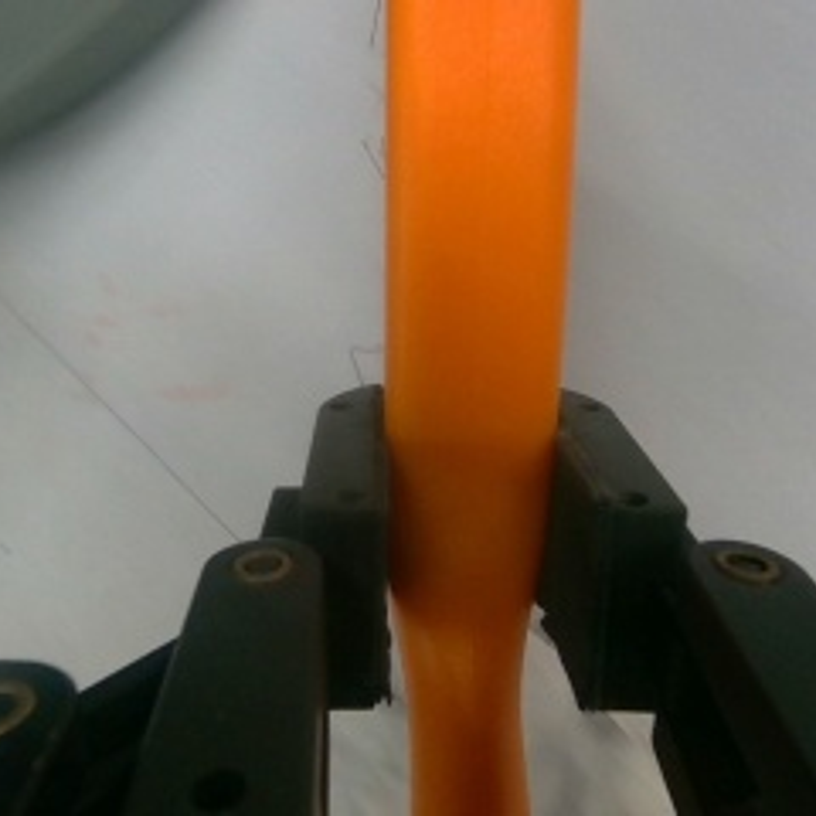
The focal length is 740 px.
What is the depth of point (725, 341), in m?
0.14
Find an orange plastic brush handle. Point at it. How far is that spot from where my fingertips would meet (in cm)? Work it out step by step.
Where the fingertips would meet: at (451, 450), depth ~ 11.2 cm
Orange plastic brush handle: at (481, 52), depth ~ 8.0 cm
Ahead = object depth - fingertip depth = 8.0 - 11.2 = -3.2 cm
Right of the fingertips ~ 0.1 cm
Down from the fingertips ~ -4.5 cm
Straight-line distance = sqrt(ahead**2 + right**2 + down**2) = sqrt((-3.2)**2 + 0.1**2 + (-4.5)**2) = 5.5 cm
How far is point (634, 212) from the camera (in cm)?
15.4
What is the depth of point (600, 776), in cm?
14.1
